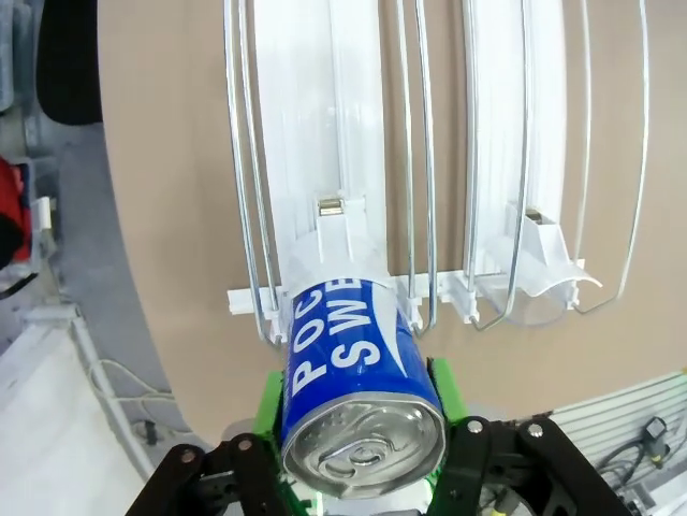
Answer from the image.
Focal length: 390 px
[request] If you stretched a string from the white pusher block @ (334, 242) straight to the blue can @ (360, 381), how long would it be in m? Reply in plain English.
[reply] I get 0.097 m.
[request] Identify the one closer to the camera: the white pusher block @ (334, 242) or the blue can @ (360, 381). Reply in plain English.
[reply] The blue can, by the look of it.
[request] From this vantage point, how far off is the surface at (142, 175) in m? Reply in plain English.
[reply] It's 0.204 m away.
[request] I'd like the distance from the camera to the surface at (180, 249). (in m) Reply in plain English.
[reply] Looks like 0.226 m.
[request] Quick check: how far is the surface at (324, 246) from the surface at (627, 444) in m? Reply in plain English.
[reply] ~0.800 m
